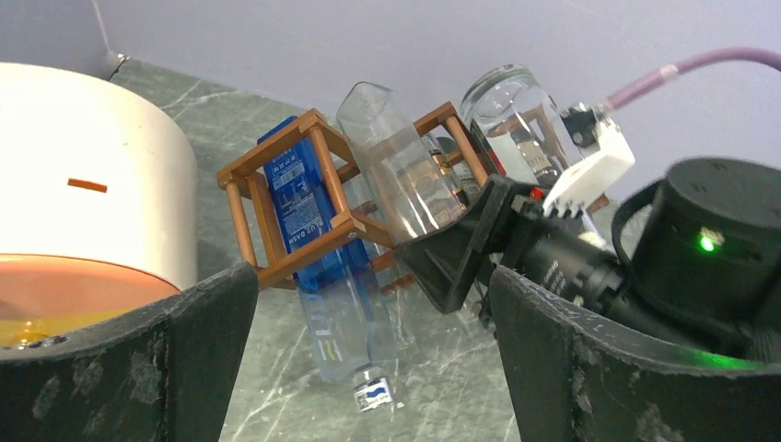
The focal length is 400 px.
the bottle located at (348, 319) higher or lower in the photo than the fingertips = Lower
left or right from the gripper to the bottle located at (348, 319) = Left
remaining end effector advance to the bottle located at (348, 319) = 7.1 cm
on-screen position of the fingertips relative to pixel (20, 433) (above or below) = Above
